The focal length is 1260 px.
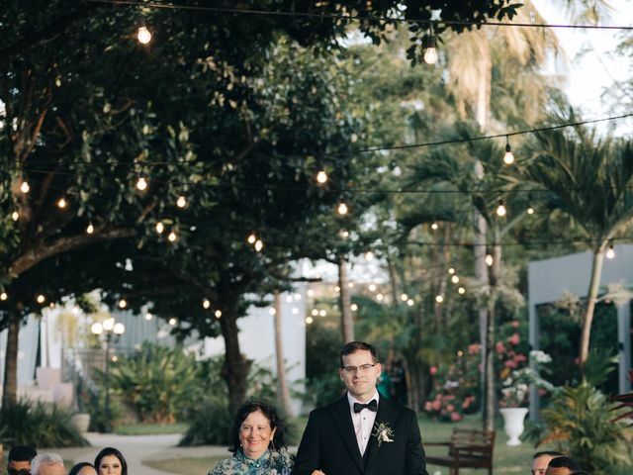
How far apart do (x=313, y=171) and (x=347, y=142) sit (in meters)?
1.07

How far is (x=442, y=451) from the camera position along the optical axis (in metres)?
25.8

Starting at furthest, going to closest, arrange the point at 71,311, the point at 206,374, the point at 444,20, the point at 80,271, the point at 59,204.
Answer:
the point at 71,311, the point at 206,374, the point at 80,271, the point at 59,204, the point at 444,20

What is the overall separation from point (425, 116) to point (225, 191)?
67.8 feet

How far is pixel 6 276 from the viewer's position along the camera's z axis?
62.7 feet

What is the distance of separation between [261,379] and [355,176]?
1813 centimetres

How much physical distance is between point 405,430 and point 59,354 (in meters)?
44.3

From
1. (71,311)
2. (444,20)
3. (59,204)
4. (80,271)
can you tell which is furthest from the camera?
(71,311)

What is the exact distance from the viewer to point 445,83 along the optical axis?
38531mm

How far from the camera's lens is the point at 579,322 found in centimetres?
2981

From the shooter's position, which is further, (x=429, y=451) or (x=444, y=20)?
(x=429, y=451)

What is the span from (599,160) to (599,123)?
270 cm

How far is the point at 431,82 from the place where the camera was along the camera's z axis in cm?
3672

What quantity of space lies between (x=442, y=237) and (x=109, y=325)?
18018 mm

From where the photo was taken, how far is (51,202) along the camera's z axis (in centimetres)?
2102

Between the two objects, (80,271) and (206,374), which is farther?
(206,374)

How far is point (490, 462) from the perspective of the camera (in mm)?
18844

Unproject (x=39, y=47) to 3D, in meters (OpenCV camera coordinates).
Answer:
(-3.74, -2.56, 16.97)

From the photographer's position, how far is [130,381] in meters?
38.2

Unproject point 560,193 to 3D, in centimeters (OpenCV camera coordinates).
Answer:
(432, -78, 2227)

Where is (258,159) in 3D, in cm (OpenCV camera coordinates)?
(-103, -139, 2247)

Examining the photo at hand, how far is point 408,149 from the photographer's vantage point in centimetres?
4216
